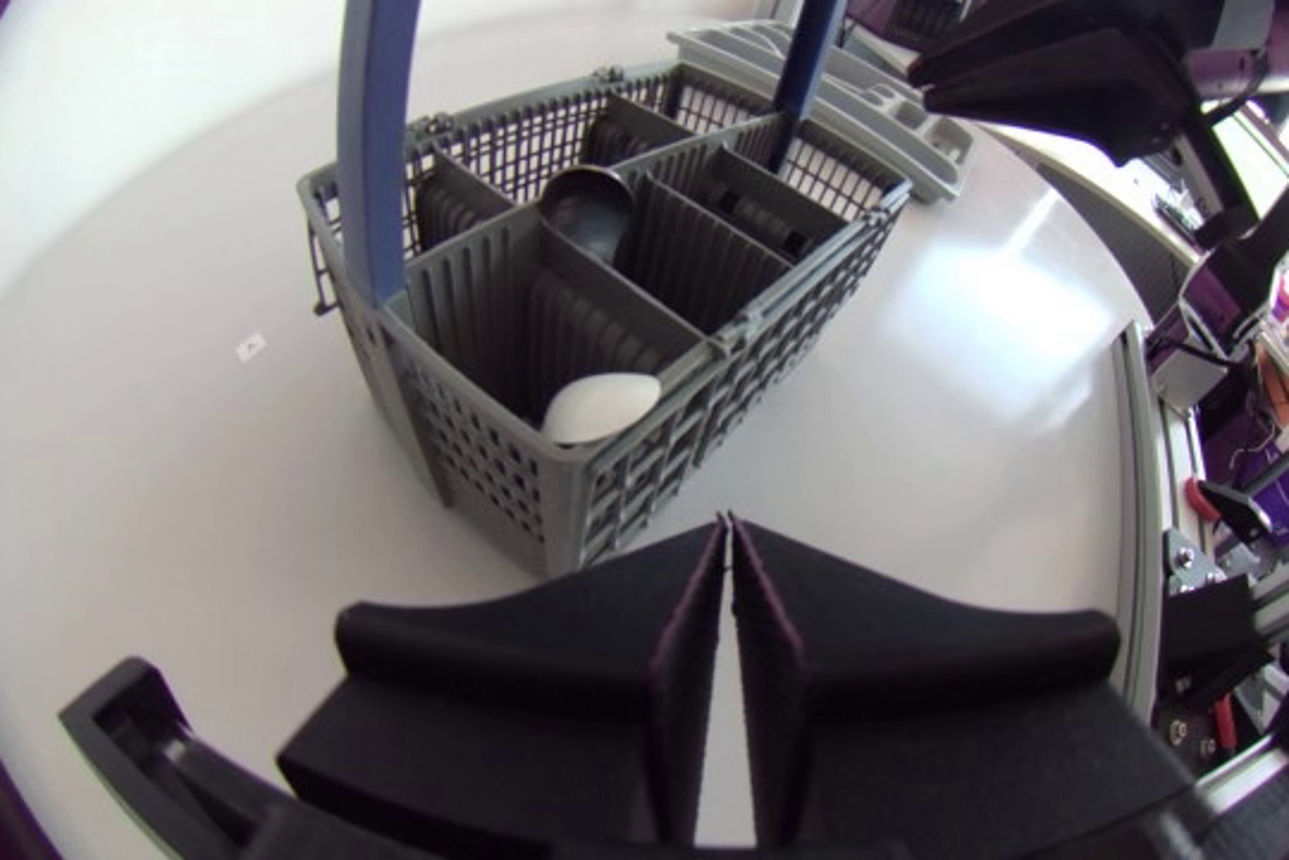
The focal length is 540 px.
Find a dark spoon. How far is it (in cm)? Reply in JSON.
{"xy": [583, 206], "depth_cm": 16.0}
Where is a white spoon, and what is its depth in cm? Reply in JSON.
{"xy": [605, 404], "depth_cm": 11.5}
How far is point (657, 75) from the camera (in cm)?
25.4
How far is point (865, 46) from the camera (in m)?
1.149
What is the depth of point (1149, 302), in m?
1.813
